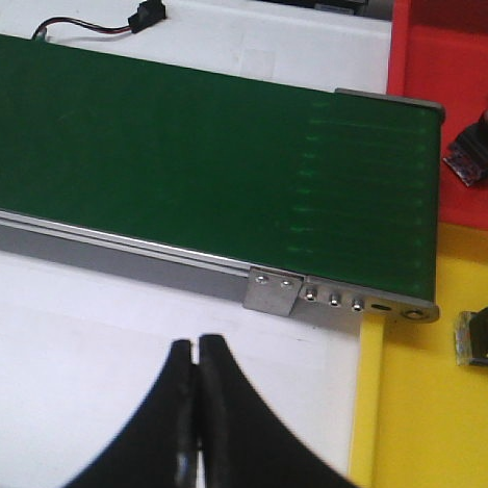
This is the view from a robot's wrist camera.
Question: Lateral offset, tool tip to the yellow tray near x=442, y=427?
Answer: 15.8 cm right, roughly.

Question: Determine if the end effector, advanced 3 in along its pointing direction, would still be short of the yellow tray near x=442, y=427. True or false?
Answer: True.

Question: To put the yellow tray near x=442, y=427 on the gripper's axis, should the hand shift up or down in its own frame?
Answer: It's down.

